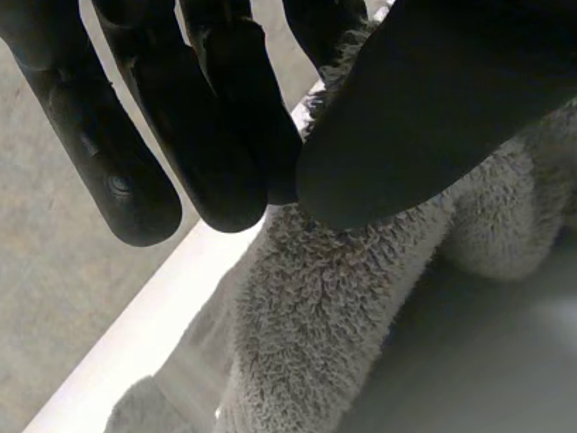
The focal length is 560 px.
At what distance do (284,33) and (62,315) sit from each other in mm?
468

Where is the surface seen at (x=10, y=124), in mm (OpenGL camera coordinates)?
(-326, 107, -654)

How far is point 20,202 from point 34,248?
59 mm

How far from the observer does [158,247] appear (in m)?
0.72

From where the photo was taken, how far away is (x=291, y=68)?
2.508 feet

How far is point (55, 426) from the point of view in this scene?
0.60 m

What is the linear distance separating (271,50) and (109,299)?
1.289 feet

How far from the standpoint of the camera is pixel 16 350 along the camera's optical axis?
67.6cm

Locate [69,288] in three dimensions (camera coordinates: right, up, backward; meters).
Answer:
(-0.274, -0.091, -0.692)

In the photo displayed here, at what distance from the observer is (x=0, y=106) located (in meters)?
0.65

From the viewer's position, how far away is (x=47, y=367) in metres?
0.69

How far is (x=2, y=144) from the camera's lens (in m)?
0.65

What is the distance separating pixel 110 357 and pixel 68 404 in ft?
0.24

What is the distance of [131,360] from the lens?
1.845 feet

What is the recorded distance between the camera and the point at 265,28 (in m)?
0.75

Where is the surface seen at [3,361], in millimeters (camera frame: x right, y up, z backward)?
(-350, -179, -673)
